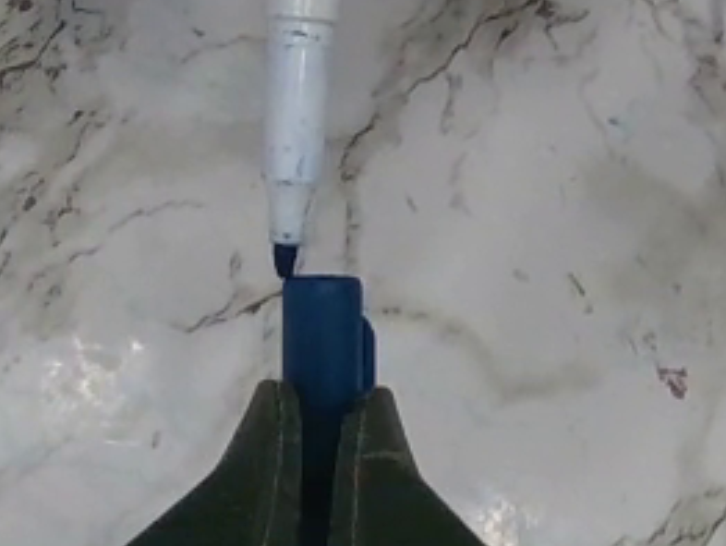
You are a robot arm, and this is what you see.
Looking through the camera, the spot at pixel column 225, row 109 is about 23.7 centimeters away.
Looking through the camera, the spot at pixel column 649, row 411 is about 24.3 centimeters away.
Looking through the camera, the spot at pixel column 90, row 162 is about 22.5 centimeters away.
